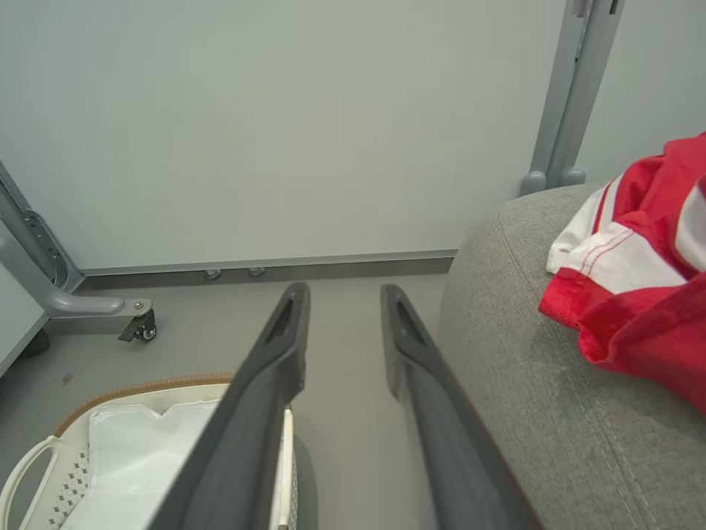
line length pixel (599,310) to pixel (552,475) (cm) = 10.0
estimated depth of pixel (599,310) (cm) = 19.5
pixel (306,256) depth (cm) = 74.3
shallower of pixel (330,411) and pixel (141,500) = pixel (141,500)
est. distance pixel (306,256) to pixel (229,286) (cm) = 20.9
closer to camera (pixel (229,286) vs pixel (619,364)) = pixel (619,364)
pixel (552,475) camera depth (cm) = 21.0
straight-line distance pixel (330,411) to pixel (619,364) (cm) = 44.2
